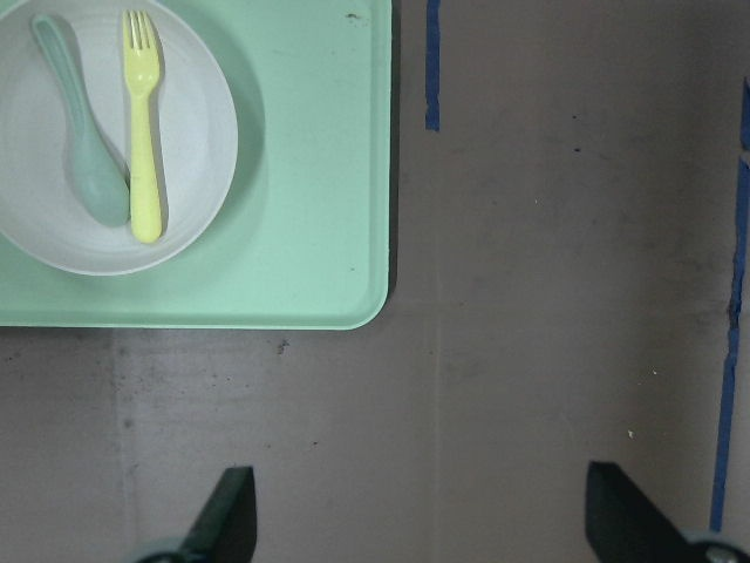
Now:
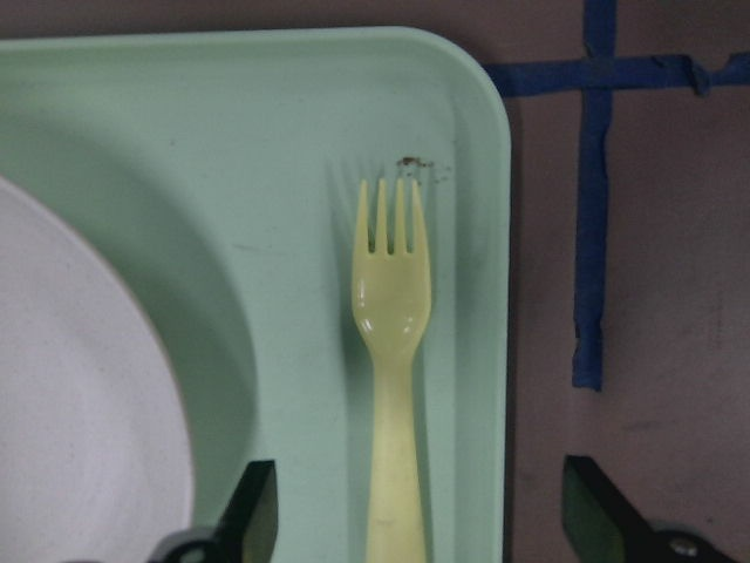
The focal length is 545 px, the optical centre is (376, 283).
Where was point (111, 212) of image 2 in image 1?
[216, 33]
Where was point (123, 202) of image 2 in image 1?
[221, 29]
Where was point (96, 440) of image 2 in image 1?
[200, 142]
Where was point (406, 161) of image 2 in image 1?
[349, 15]
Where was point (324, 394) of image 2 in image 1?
[308, 127]
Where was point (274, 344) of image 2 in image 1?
[286, 100]
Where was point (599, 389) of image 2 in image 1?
[438, 131]
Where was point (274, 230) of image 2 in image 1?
[289, 45]
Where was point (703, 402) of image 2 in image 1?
[488, 140]
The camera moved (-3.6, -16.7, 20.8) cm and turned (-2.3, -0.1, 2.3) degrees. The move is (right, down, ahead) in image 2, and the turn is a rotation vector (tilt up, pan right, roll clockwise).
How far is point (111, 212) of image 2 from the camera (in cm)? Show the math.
Same point in image 1: (216, 33)
Lens distortion: small
Corrected for the turn = (216, 33) rotated by (2.3, 0.1, -2.3) degrees = (203, 13)
Parallax in y = 13 - 212 = -199 px
Pixels from centre = 13 - 283 = -270 px
Depth = (focal length × move down - pixels from centre × move ahead) / parallax = (545 × (-16.7) - (-270) × 20.8) / (-199) = (-9101.5 - (-5616)) / (-199) = -3485.5 / (-199) = 17.5 cm
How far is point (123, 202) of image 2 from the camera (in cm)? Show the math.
Same point in image 1: (221, 29)
Lens distortion: small
Corrected for the turn = (221, 29) rotated by (2.3, 0.1, -2.3) degrees = (208, 9)
Parallax in y = 9 - 202 = -193 px
Pixels from centre = 9 - 283 = -274 px
Depth = (focal length × move down - pixels from centre × move ahead) / parallax = (545 × (-16.7) - (-274) × 20.8) / (-193) = (-9101.5 - (-5699.2)) / (-193) = -3402.3 / (-193) = 17.6 cm
